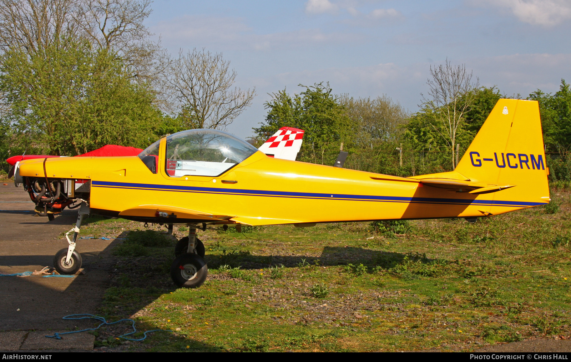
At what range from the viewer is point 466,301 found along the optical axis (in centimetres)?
514

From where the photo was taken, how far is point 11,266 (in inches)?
251

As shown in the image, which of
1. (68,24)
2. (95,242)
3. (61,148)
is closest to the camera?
(95,242)

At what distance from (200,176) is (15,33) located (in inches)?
1424

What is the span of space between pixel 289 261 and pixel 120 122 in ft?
65.3

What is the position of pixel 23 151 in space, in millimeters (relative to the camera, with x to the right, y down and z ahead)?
(-17912, -2000, 26469)

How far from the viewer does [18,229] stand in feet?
32.6

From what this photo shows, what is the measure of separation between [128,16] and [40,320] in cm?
3719

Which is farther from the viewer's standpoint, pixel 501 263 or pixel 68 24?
pixel 68 24

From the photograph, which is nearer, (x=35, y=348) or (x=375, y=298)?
(x=35, y=348)

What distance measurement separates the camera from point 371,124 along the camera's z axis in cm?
5078

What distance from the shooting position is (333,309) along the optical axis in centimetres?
490

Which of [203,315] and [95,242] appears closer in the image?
[203,315]

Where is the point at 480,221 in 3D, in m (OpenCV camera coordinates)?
(5.34, 1.12, 10.63)

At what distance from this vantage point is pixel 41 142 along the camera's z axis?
2483cm

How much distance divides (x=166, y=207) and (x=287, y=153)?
990cm

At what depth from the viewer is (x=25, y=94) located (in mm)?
24219

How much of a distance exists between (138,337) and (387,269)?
170 inches

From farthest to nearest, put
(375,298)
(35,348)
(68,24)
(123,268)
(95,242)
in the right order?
(68,24) → (95,242) → (123,268) → (375,298) → (35,348)

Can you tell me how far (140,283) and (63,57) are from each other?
23565 millimetres

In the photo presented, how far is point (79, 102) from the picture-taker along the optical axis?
23922 mm

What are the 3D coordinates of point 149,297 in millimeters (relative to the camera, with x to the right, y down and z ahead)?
(-1836, 1564, 5223)

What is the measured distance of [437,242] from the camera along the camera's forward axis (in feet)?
30.0
